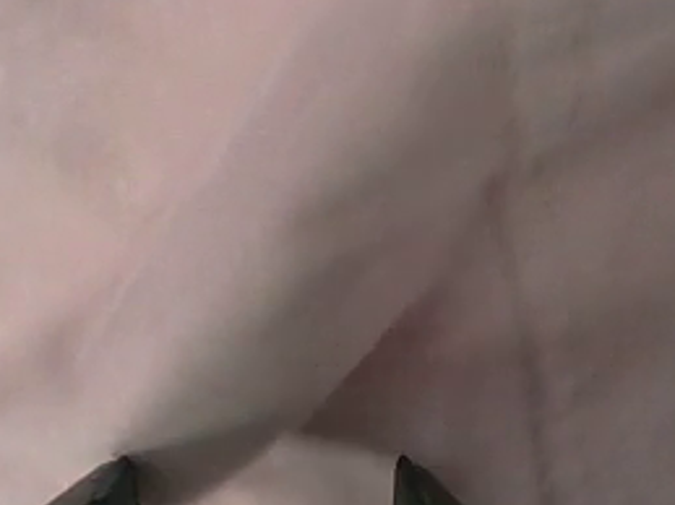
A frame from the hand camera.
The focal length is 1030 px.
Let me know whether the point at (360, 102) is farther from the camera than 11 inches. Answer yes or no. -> No.
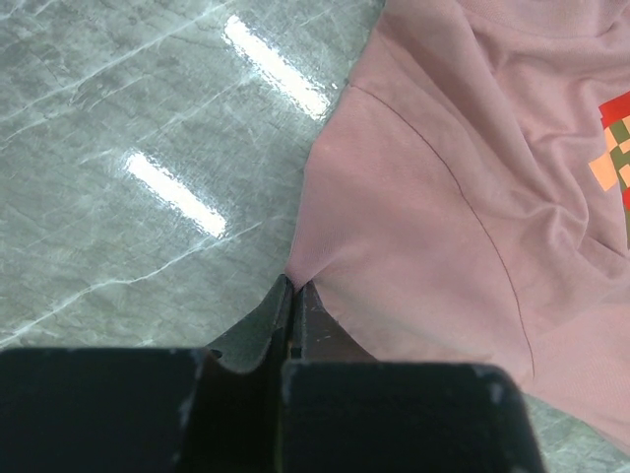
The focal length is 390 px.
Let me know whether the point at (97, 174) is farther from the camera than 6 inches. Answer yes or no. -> Yes.
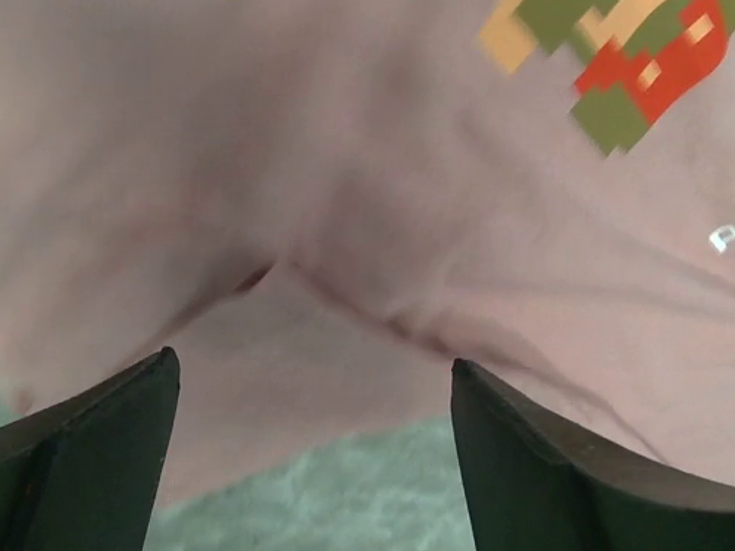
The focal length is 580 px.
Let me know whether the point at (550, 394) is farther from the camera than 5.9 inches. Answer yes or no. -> Yes.
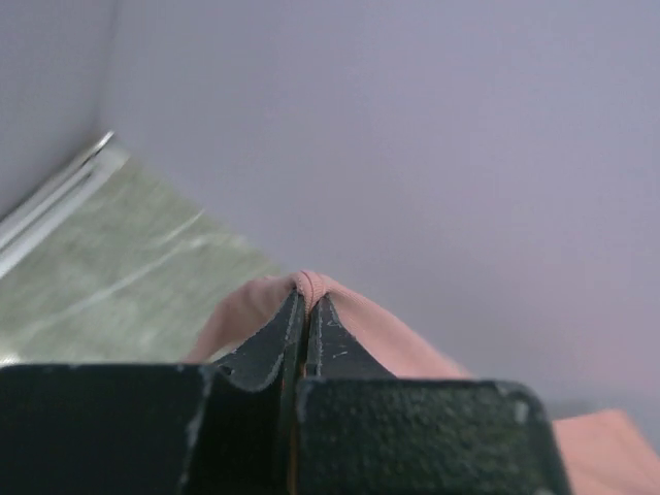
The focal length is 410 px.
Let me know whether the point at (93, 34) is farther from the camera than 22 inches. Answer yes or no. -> No.
